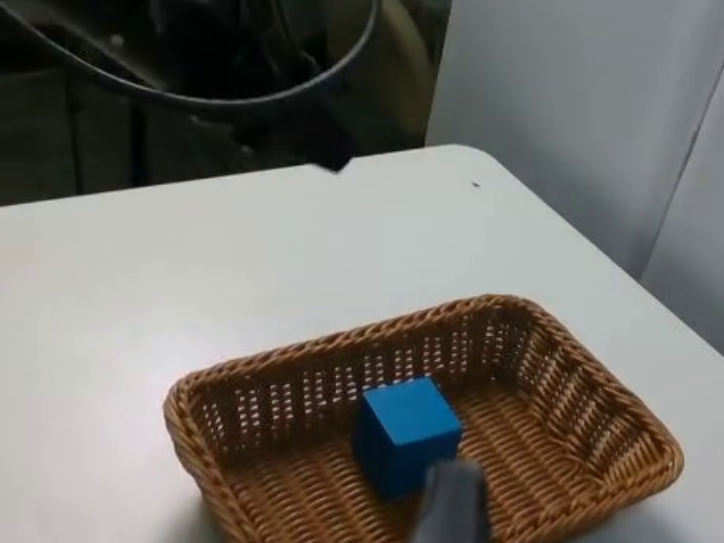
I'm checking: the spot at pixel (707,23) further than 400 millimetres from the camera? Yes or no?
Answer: Yes
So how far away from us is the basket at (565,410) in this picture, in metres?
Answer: Close to 0.695 metres.
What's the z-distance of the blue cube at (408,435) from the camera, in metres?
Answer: Estimated at 0.596 metres.
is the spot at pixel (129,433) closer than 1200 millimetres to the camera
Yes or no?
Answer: Yes
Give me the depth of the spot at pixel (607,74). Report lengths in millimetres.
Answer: Its depth is about 947 millimetres.
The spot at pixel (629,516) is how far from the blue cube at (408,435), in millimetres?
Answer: Estimated: 178 millimetres.
